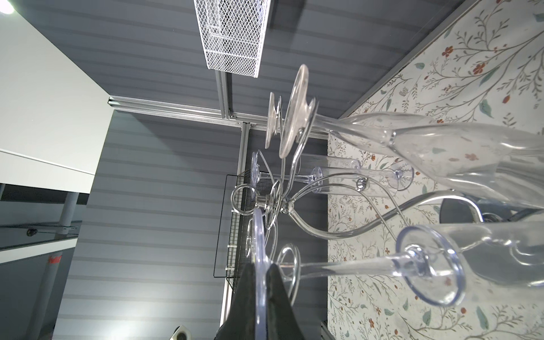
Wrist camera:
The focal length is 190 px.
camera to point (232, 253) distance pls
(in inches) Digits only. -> 28.5
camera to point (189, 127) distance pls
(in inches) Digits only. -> 32.8
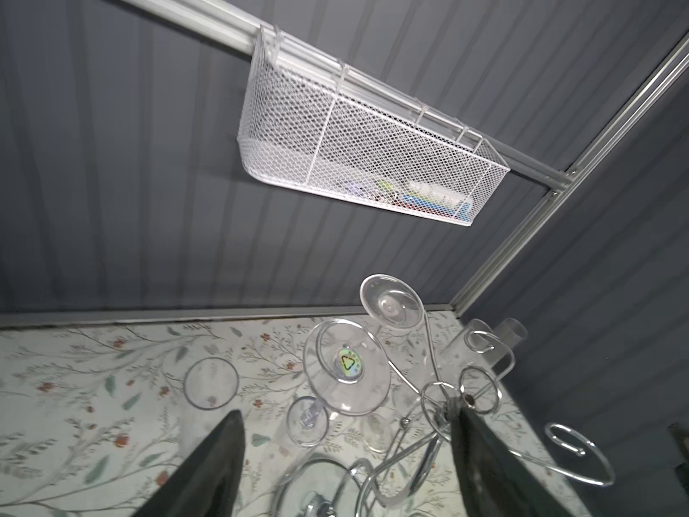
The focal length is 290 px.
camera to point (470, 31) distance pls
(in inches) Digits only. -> 16.4
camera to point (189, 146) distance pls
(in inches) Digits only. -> 15.6
